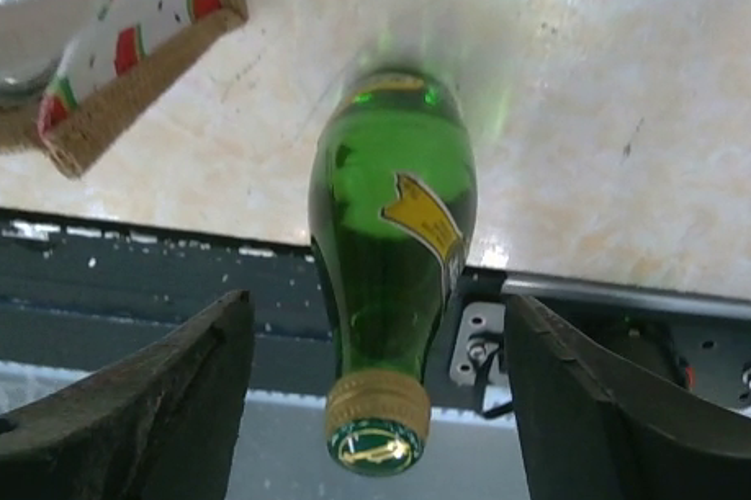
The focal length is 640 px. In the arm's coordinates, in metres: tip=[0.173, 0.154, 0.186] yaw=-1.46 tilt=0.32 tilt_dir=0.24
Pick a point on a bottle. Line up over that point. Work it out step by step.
Bottle: at (391, 178)
Where the gripper would land: (397, 116)
Error right in the image ≈ -0.001 m
Error up in the image ≈ -0.009 m
Image right, in the arm's axes = (cos(yaw), sin(yaw)) = (cos(-1.46), sin(-1.46)) = (0.111, -0.994)
Image up, in the arm's axes = (-sin(yaw), cos(yaw)) = (0.994, 0.111)
Move = error right × image right + error up × image up = -0.001 × (0.111, -0.994) + (-0.009) × (0.994, 0.111) = (-0.009, 0.000) m
Target = tip + move = (0.173, 0.154) + (-0.009, 0.000) = (0.164, 0.154) m
Distance to move = √((-0.009)² + 0.000²) = 0.009 m
Lined up before moving (within 0.02 m)? 0.009 < 0.02, so yes
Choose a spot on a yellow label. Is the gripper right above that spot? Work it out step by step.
Yellow label: at (418, 211)
Where the gripper would land: (397, 116)
Error right in the image ≈ 0.008 m
Error up in the image ≈ -0.015 m
Image right, in the arm's axes = (cos(yaw), sin(yaw)) = (cos(-1.46), sin(-1.46)) = (0.111, -0.994)
Image up, in the arm's axes = (-sin(yaw), cos(yaw)) = (0.994, 0.111)
Move = error right × image right + error up × image up = 0.008 × (0.111, -0.994) + (-0.015) × (0.994, 0.111) = (-0.014, -0.010) m
Target = tip + move = (0.173, 0.154) + (-0.014, -0.010) = (0.159, 0.144) m
Distance to move = √((-0.014)² + (-0.010)²) = 0.017 m
Lined up (within 0.02 m)? 0.017 < 0.02, so yes
